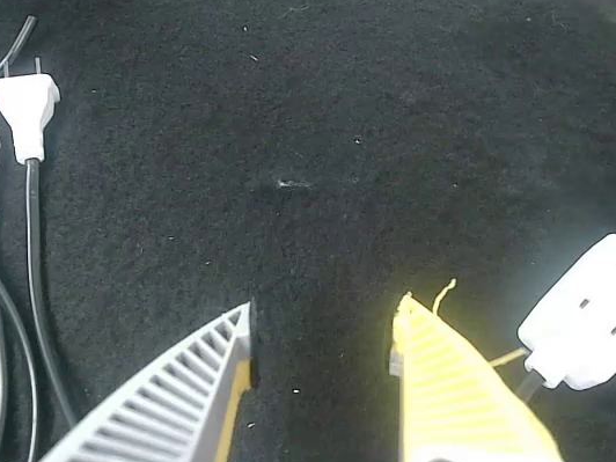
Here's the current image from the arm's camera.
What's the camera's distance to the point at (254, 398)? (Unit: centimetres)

Close to 17.5 cm.

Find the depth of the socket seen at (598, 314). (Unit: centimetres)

Maybe 17.5 cm.

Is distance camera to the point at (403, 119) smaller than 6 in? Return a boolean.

false

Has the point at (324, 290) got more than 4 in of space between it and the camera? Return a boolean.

true

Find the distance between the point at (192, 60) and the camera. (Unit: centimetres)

Looks like 24.9 cm.

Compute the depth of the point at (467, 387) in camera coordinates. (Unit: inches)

Its depth is about 4.0 in.

